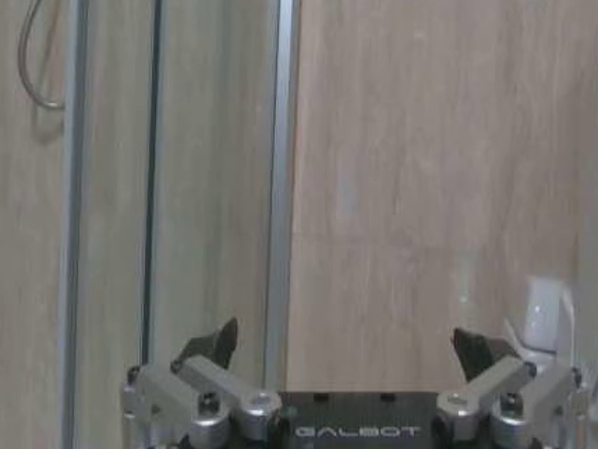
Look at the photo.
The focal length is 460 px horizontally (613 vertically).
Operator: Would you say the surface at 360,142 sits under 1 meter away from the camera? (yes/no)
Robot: Yes
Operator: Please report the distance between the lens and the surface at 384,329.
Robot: Maybe 0.712 meters.
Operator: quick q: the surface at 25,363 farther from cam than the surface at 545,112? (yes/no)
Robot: Yes
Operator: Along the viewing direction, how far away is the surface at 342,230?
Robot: Somewhere near 0.746 meters.
